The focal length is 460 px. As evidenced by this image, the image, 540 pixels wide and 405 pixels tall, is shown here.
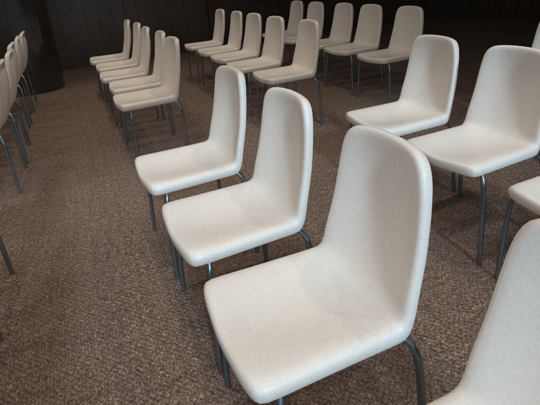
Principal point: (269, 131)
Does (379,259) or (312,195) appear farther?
(312,195)

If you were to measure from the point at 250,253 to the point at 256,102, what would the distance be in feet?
9.29

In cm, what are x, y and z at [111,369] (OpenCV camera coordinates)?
(-58, 88, 170)

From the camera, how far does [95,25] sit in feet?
26.0

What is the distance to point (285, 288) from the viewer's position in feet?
4.43

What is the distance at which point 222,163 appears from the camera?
7.40 ft

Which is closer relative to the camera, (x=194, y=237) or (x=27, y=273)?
(x=194, y=237)

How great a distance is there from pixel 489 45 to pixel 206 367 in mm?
6803

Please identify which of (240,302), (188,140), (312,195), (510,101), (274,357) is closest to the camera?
(274,357)

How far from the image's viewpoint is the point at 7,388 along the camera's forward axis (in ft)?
5.43

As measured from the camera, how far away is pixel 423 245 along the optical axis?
1114 mm

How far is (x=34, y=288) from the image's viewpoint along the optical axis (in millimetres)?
2198

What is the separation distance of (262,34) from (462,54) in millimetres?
2844

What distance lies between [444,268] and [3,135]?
427 centimetres

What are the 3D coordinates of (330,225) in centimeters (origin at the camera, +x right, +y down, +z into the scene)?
(20, 30, 148)

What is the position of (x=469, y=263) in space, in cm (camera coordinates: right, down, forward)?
(91, 61, 212)

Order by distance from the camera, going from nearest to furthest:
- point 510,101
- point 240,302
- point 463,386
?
point 463,386, point 240,302, point 510,101

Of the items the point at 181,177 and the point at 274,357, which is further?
the point at 181,177

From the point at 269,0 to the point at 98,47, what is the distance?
11.1 feet

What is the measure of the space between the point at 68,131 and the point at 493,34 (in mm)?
6909

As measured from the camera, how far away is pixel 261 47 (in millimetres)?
8600

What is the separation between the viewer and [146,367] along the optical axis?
1.69 meters

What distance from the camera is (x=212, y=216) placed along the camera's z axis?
1.80 meters
